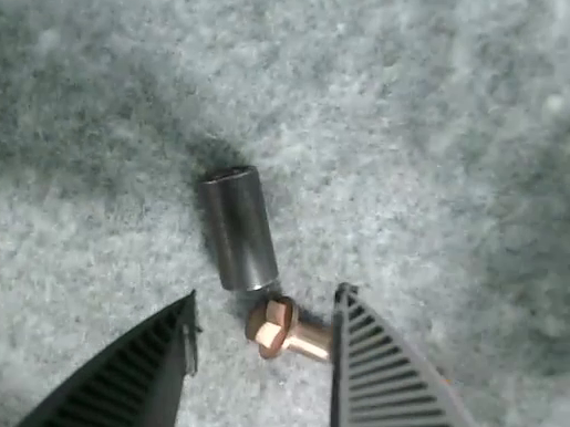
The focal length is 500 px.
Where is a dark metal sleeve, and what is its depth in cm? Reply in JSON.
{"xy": [231, 193], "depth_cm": 13.5}
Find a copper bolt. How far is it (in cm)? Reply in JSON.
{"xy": [276, 326], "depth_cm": 14.7}
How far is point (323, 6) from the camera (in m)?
0.139
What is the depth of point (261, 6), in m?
0.138
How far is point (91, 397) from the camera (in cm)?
9.4
